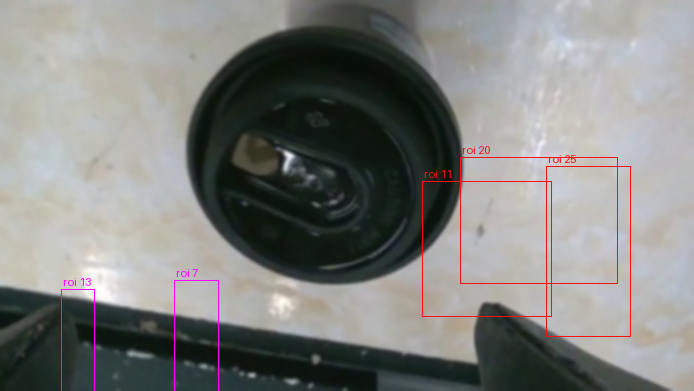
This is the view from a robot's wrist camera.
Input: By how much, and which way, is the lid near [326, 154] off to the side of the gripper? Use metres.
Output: Right 0.014 meters.
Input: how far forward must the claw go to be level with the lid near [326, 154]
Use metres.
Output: 0.063 meters.
